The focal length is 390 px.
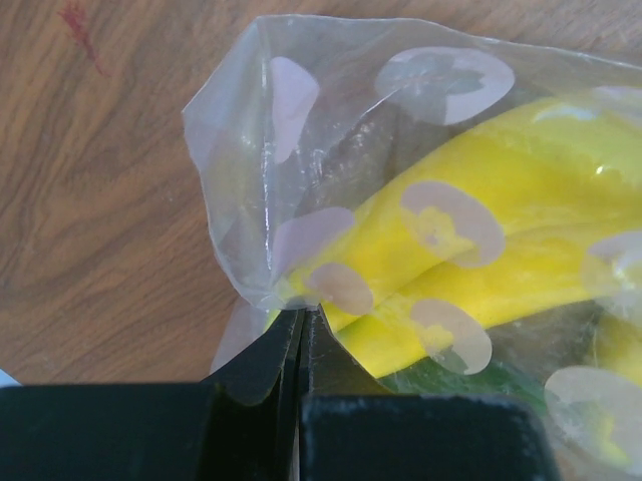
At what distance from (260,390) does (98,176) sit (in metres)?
0.158

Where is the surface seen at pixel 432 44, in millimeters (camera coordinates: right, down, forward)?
(36, -68, 133)

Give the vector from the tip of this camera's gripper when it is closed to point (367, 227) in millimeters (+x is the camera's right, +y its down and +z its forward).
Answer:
(24, -31, 5)

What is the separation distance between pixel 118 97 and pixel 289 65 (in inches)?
2.94

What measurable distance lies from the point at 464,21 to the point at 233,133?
9.5 centimetres

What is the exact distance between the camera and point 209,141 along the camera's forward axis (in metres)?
0.164

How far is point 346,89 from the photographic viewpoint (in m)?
0.146

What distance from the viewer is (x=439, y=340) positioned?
0.164 metres

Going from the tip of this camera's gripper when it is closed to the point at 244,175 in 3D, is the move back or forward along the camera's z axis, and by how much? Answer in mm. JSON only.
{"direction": "forward", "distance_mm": 19}

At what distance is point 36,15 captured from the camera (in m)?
0.151

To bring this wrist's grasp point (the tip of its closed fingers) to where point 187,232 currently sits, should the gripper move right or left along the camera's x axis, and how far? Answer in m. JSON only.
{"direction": "left", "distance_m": 0.059}

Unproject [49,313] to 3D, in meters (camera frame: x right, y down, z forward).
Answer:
(-0.168, 0.042, 0.233)

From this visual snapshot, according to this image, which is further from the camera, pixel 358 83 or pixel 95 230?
pixel 95 230

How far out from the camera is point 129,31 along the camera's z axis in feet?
0.484

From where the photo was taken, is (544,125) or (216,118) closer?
(544,125)

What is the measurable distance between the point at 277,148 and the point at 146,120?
0.189 ft

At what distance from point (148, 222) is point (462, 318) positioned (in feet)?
0.495

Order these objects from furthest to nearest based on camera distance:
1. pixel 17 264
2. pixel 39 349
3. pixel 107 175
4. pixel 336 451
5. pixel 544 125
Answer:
pixel 39 349 > pixel 17 264 > pixel 107 175 > pixel 544 125 > pixel 336 451

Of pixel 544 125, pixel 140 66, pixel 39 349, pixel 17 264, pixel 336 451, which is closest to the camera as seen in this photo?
pixel 336 451

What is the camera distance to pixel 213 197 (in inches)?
6.92

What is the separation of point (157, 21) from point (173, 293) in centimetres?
12.8

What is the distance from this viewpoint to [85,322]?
0.758 feet

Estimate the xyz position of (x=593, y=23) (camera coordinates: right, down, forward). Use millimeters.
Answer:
(84, -70, 123)

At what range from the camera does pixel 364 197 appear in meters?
0.157

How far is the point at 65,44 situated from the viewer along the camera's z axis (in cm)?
15.4

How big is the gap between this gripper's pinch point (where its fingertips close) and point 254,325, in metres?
0.069

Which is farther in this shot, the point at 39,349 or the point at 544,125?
the point at 39,349
